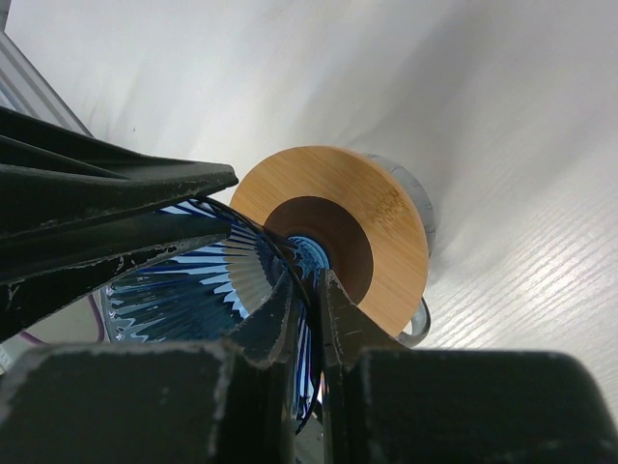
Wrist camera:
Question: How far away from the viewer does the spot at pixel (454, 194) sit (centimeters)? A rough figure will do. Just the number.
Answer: 27

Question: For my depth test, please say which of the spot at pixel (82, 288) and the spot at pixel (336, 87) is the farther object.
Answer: spot at pixel (336, 87)

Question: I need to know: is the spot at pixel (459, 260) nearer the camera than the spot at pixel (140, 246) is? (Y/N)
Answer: N.

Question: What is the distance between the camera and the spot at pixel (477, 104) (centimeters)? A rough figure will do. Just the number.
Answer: 25

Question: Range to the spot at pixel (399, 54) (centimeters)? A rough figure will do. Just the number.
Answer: 26

